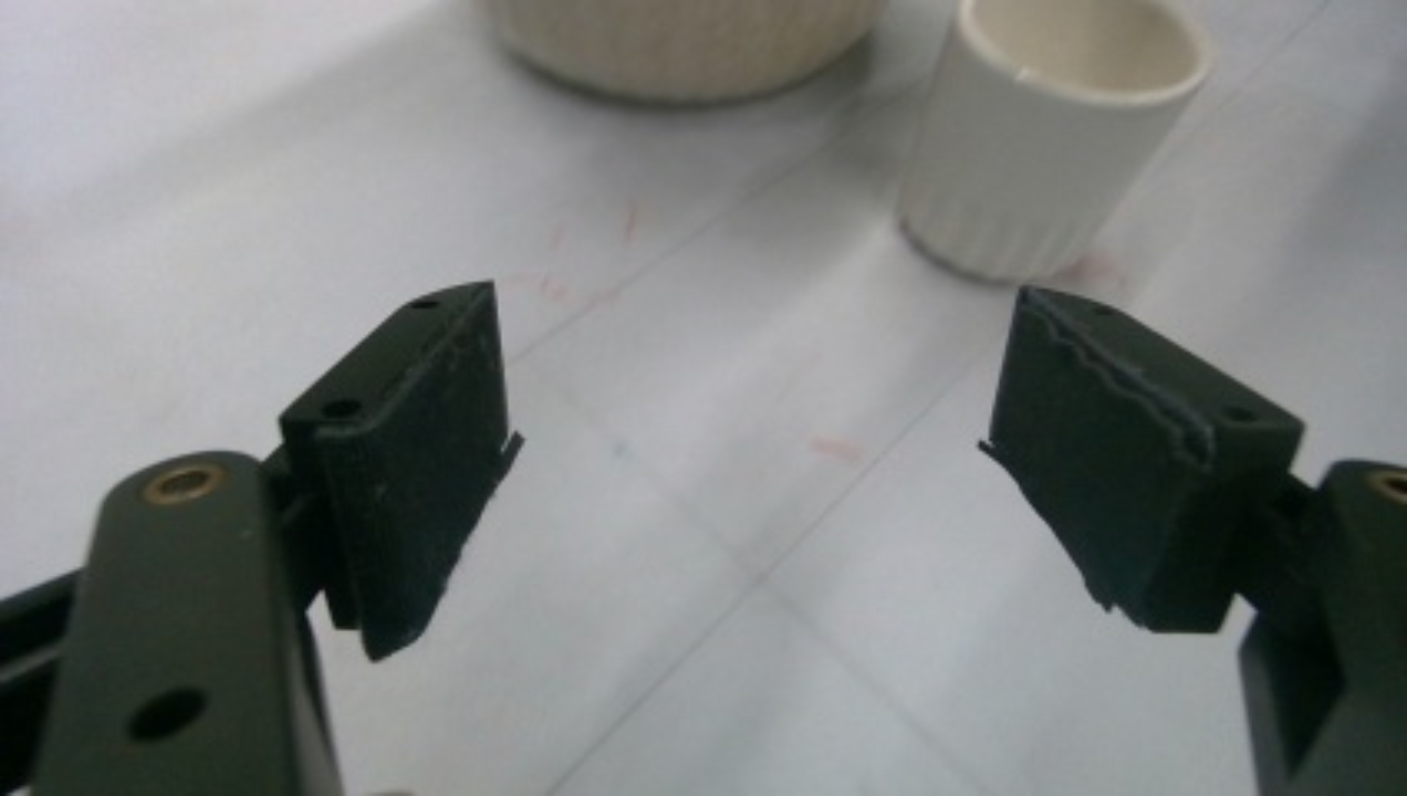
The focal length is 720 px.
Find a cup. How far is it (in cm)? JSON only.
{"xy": [1050, 140], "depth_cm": 18.0}
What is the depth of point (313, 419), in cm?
7.0
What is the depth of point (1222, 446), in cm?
7.3
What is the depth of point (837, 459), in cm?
19.3
